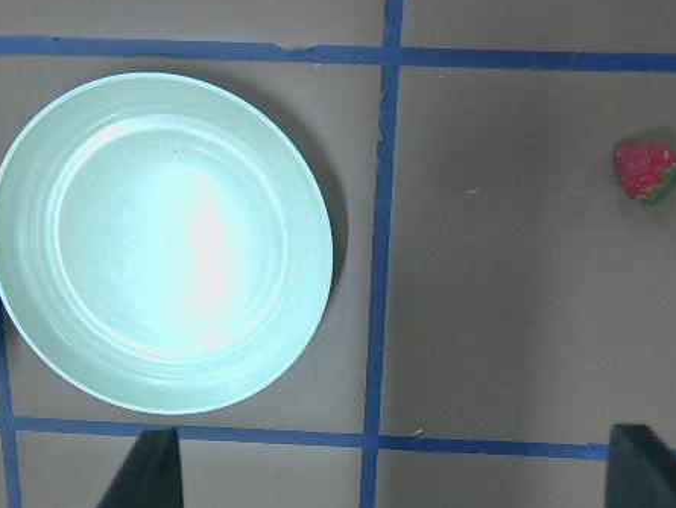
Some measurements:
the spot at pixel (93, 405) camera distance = 45.3 cm
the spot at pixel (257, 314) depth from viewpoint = 42.1 cm
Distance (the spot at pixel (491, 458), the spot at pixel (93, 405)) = 25.6 cm
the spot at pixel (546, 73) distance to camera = 38.9 cm
